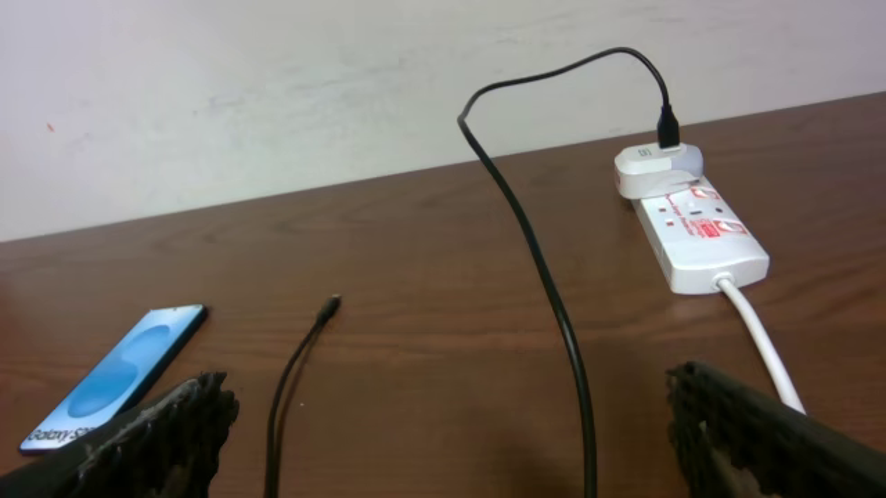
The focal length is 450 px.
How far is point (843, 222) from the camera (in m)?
0.346
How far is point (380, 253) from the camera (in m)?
0.469
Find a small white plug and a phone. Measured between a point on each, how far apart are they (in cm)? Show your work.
Small white plug: pixel (656, 172), depth ≈ 38.0 cm
Phone: pixel (125, 374), depth ≈ 38.1 cm
Difference in the image plane ≈ 48.6 cm
Depth difference = 38.1 - 38.0 = 0.1 cm
Straight-line distance = √(difference in the image plane² + depth difference²) = √(48.6² + 0.1²) = 48.6 cm
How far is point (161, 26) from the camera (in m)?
0.561
